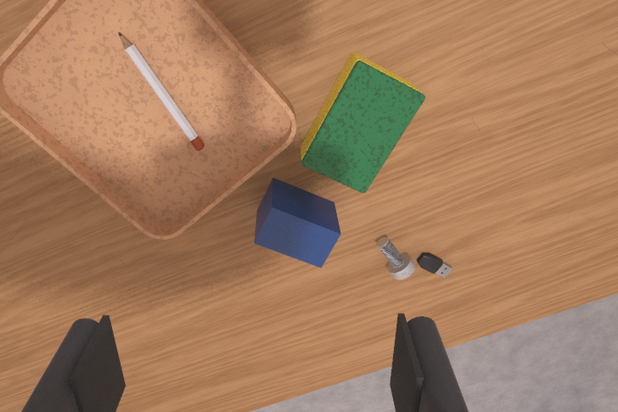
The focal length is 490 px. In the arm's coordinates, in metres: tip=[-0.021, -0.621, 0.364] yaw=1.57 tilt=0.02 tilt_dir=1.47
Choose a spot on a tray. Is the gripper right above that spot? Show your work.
Tray: pixel (125, 119)
Going straight down, the gripper lands at: (272, 75)
Error right in the picture ≈ -0.114 m
Error up in the picture ≈ -0.030 m
Picture right, in the arm's axes = (cos(yaw), sin(yaw)) = (cos(1.57), sin(1.57)) = (0.001, 1.000)
Picture up, in the arm's axes = (-sin(yaw), cos(yaw)) = (-1.000, 0.001)
Move = error right * picture right + error up * picture up = -0.114 * (0.001, 1.000) + (-0.030) * (-1.000, 0.001) = (0.030, -0.114) m
New position = tip + move = (-0.021, -0.621) + (0.030, -0.114) = (0.009, -0.735) m
Length of the move = sqrt(0.030^2 + (-0.114)^2) = 0.118 m
Lined up (within 0.02 m)? 0.118 >= 0.02, so no
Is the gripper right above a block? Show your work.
Block: pixel (296, 223)
Going straight down, the gripper lands at: (272, 75)
Error right in the picture ≈ 0.016 m
Error up in the picture ≈ -0.098 m
Picture right, in the arm's axes = (cos(yaw), sin(yaw)) = (cos(1.57), sin(1.57)) = (0.001, 1.000)
Picture up, in the arm's axes = (-sin(yaw), cos(yaw)) = (-1.000, 0.001)
Move = error right * picture right + error up * picture up = 0.016 * (0.001, 1.000) + (-0.098) * (-1.000, 0.001) = (0.098, 0.016) m
New position = tip + move = (-0.021, -0.621) + (0.098, 0.016) = (0.077, -0.605) m
Length of the move = sqrt(0.098^2 + 0.016^2) = 0.099 m
Lined up (within 0.02 m)? 0.099 >= 0.02, so no
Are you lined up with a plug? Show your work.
Plug: pixel (433, 264)
Going straight down, the gripper lands at: (272, 75)
Error right in the picture ≈ 0.140 m
Error up in the picture ≈ -0.168 m
Picture right, in the arm's axes = (cos(yaw), sin(yaw)) = (cos(1.57), sin(1.57)) = (0.001, 1.000)
Picture up, in the arm's axes = (-sin(yaw), cos(yaw)) = (-1.000, 0.001)
Move = error right * picture right + error up * picture up = 0.140 * (0.001, 1.000) + (-0.168) * (-1.000, 0.001) = (0.168, 0.140) m
New position = tip + move = (-0.021, -0.621) + (0.168, 0.140) = (0.147, -0.481) m
Length of the move = sqrt(0.168^2 + 0.140^2) = 0.219 m
Lined up (within 0.02 m)? 0.219 >= 0.02, so no
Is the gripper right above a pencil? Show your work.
Pencil: pixel (161, 93)
Going straight down, the gripper lands at: (272, 75)
Error right in the picture ≈ -0.081 m
Error up in the picture ≈ -0.009 m
Picture right, in the arm's axes = (cos(yaw), sin(yaw)) = (cos(1.57), sin(1.57)) = (0.001, 1.000)
Picture up, in the arm's axes = (-sin(yaw), cos(yaw)) = (-1.000, 0.001)
Move = error right * picture right + error up * picture up = -0.081 * (0.001, 1.000) + (-0.009) * (-1.000, 0.001) = (0.009, -0.081) m
New position = tip + move = (-0.021, -0.621) + (0.009, -0.081) = (-0.012, -0.702) m
Length of the move = sqrt(0.009^2 + (-0.081)^2) = 0.081 m
Lined up (within 0.02 m)? 0.081 >= 0.02, so no
